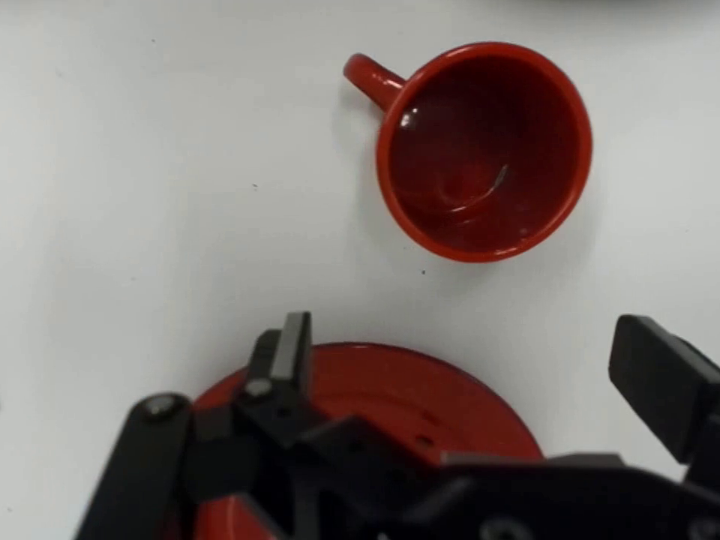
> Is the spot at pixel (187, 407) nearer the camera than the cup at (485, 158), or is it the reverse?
the spot at pixel (187, 407)
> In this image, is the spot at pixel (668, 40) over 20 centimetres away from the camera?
yes
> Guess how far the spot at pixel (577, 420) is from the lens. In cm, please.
roughly 35.1 centimetres
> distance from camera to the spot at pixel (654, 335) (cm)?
roughly 14.2 centimetres
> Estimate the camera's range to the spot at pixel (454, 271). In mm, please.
roughly 323 millimetres
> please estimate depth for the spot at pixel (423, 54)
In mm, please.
roughly 292 millimetres
